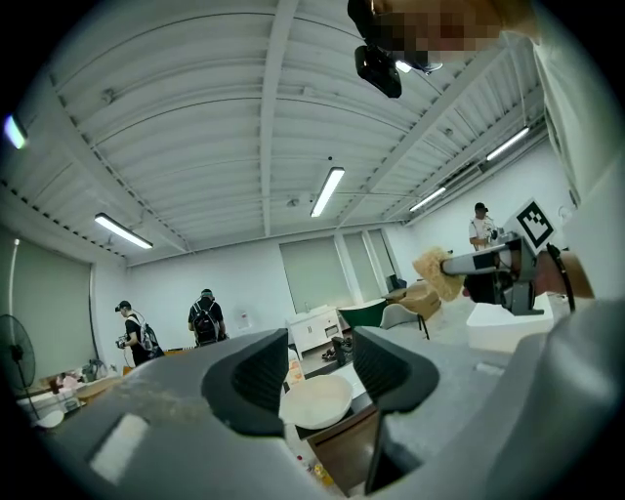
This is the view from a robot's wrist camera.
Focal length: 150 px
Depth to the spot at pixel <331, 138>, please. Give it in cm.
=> ~145.1 centimeters
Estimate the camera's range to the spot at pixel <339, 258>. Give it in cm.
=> ~379.3 centimeters
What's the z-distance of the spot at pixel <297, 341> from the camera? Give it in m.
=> ~2.514 meters
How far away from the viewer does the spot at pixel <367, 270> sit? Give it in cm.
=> ~386.2 centimeters
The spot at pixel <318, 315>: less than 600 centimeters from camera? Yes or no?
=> yes
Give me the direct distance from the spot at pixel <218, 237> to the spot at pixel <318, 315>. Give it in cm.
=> ~270.6 centimeters
